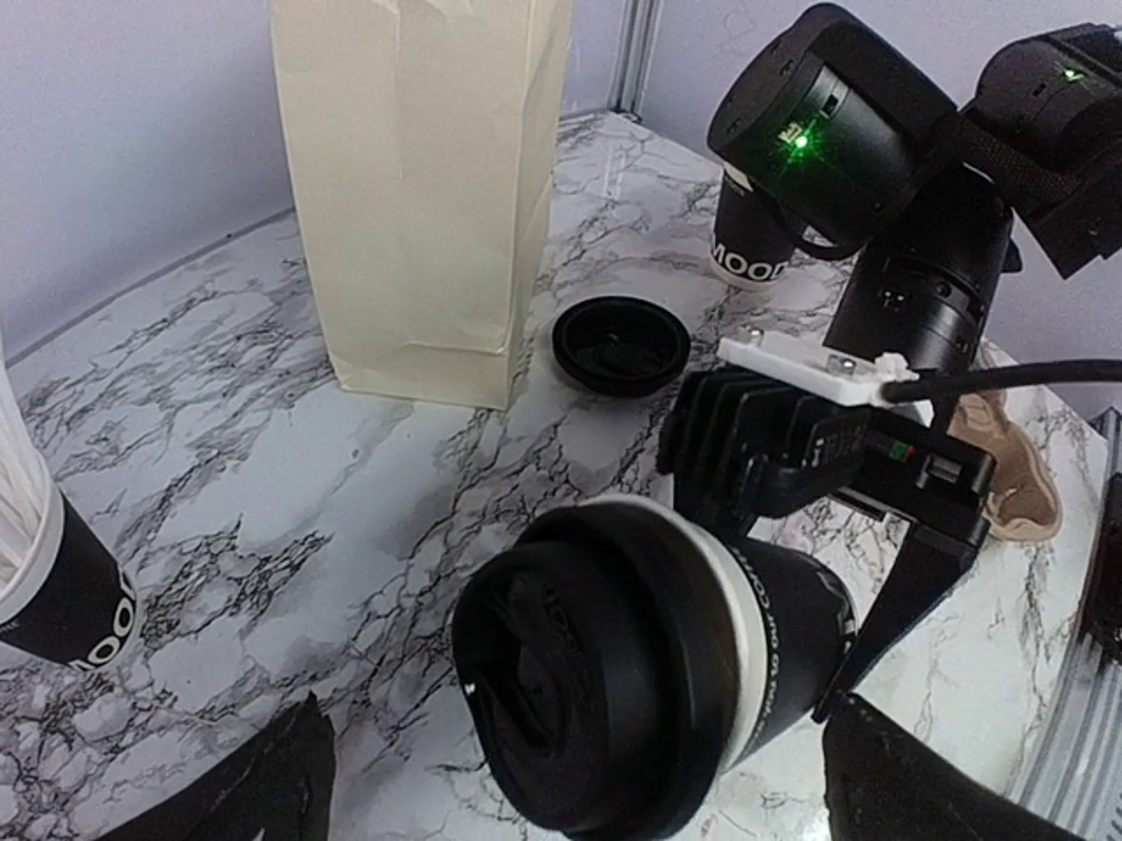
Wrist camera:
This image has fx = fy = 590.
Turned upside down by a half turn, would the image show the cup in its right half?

yes

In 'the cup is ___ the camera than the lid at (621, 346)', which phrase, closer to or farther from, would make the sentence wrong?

farther from

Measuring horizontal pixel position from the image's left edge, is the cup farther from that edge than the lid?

no

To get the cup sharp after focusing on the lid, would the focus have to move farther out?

no

